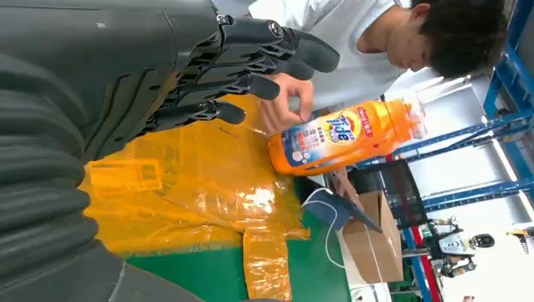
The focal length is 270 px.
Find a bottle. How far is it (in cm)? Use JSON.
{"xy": [360, 132], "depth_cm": 45.1}
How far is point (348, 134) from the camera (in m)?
0.454
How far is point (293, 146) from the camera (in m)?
0.473
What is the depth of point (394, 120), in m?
0.443
